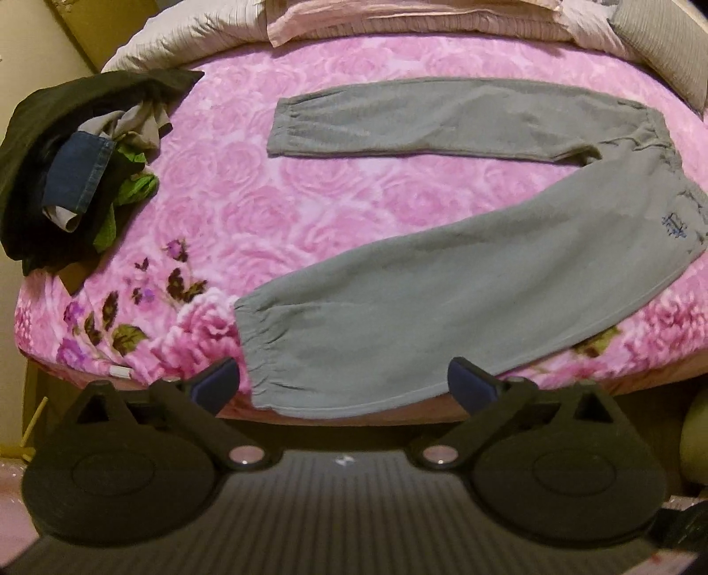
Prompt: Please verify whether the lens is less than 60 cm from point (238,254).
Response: yep

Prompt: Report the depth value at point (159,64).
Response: approximately 65.9 cm

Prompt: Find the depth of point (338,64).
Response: approximately 59.3 cm

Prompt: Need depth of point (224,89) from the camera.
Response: approximately 62.4 cm

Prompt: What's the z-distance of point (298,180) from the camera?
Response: approximately 47.6 cm

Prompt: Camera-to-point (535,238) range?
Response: approximately 37.1 cm

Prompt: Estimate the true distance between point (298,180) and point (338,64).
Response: approximately 34.6 cm

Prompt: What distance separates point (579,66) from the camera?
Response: approximately 51.9 cm

